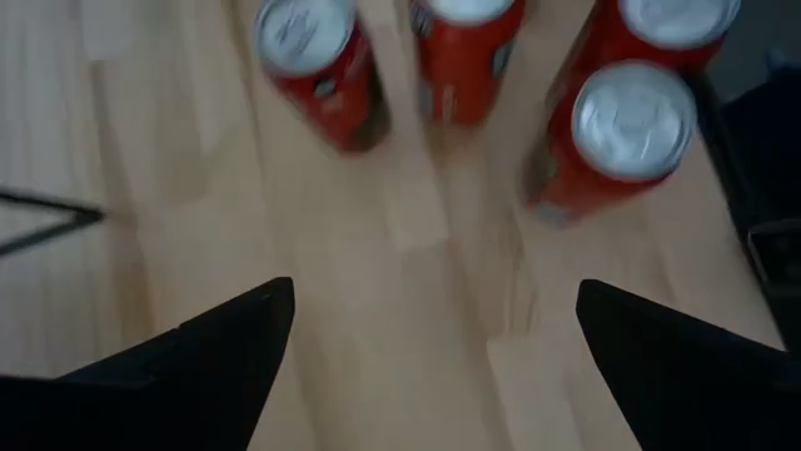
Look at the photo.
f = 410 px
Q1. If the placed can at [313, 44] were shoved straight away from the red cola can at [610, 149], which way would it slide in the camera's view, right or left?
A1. left

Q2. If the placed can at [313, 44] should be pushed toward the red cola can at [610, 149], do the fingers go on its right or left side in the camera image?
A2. left

